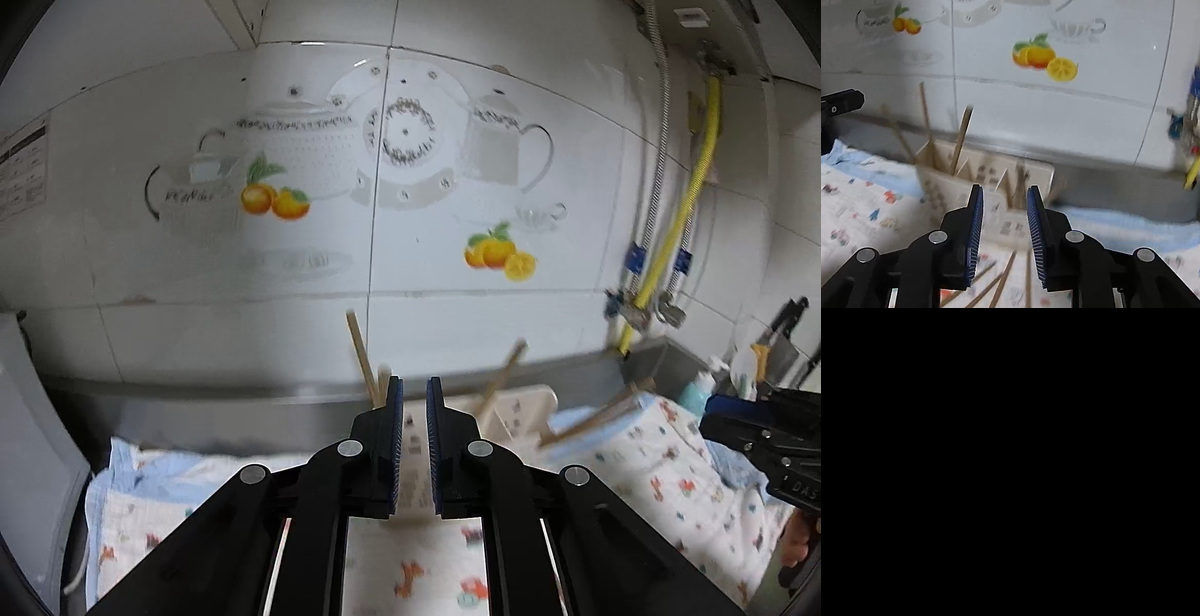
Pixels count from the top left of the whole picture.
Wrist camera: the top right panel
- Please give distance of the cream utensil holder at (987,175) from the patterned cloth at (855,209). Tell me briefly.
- The distance is about 29.1 centimetres.
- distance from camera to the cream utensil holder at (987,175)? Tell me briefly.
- The depth is 36.6 centimetres.
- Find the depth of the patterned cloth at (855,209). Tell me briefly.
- Roughly 40.1 centimetres from the viewpoint.
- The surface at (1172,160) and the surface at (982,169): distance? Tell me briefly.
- 33.5 centimetres or so.
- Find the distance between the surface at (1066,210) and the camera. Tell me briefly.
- The surface at (1066,210) sits about 43.1 centimetres away.
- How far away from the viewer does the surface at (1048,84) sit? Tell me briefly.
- Looks like 34.9 centimetres.
